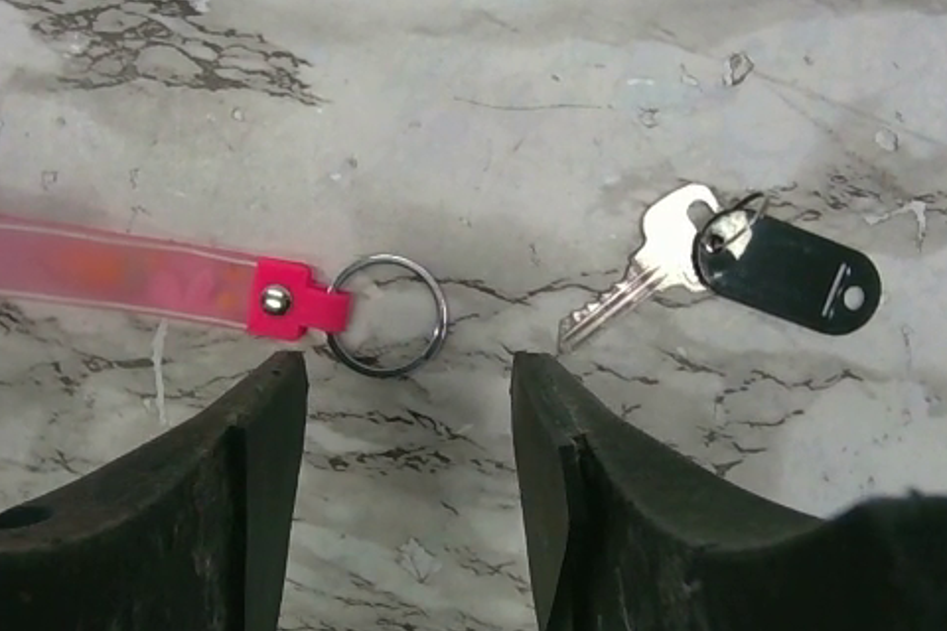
### Quick check: the black tag at [780, 269] or the small silver key at [661, 267], which is closer to the claw?
The small silver key, it's closer.

